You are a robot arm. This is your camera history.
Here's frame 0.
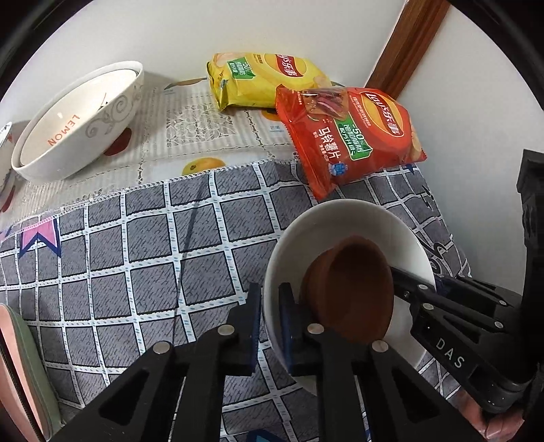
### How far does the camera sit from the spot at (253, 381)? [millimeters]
Roughly 120 millimetres from the viewpoint.

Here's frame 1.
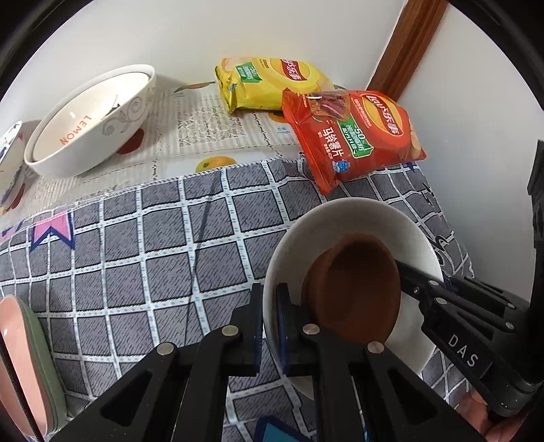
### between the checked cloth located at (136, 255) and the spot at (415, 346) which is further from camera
The more distant is the checked cloth located at (136, 255).

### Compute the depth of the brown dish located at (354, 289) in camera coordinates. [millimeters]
Estimated at 120 millimetres.

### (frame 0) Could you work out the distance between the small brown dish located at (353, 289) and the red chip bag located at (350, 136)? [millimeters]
Looks like 130 millimetres.

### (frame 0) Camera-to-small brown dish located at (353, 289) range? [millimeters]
127 millimetres.

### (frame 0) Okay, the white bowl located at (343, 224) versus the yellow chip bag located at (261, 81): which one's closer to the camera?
I'd say the white bowl.

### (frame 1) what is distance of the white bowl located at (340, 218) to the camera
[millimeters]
It's roughly 125 millimetres from the lens.

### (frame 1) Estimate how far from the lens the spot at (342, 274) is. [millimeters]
It's 116 millimetres away.

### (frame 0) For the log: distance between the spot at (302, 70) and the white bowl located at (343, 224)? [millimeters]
About 232 millimetres.

